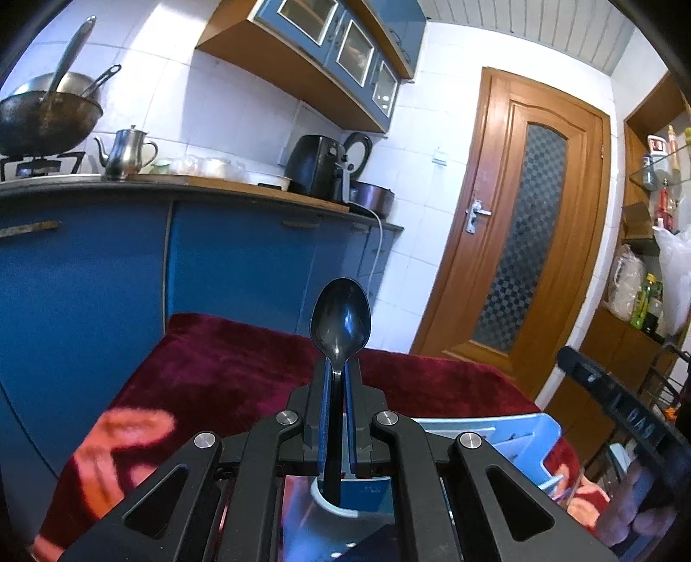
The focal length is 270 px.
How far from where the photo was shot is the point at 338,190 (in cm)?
103.0

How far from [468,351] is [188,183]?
1.46 meters

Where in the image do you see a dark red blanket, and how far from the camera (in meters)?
(225,367), 0.283 meters

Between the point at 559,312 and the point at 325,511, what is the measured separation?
1.55 meters

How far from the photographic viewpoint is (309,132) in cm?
122.2

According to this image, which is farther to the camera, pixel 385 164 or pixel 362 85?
pixel 385 164

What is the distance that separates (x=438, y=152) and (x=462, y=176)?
18.9cm

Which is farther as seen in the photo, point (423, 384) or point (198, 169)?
point (198, 169)

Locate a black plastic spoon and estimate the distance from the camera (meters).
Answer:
(340,322), 0.127 meters

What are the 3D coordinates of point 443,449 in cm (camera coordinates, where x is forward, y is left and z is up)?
(6.9, -3.2, -4.8)

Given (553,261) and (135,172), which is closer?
(135,172)

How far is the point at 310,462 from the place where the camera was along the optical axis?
0.06 m

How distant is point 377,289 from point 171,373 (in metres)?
1.33

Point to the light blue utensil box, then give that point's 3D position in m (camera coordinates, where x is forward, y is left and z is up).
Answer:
[514,437], at (0.151, -0.134, -0.109)

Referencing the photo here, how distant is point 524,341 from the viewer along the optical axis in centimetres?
118.8

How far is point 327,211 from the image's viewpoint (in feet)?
2.44

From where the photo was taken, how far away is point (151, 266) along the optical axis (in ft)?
1.20

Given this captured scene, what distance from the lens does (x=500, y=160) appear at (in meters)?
1.07

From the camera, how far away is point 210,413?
213 millimetres

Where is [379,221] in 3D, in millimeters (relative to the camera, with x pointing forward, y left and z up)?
(1070, -165, 310)
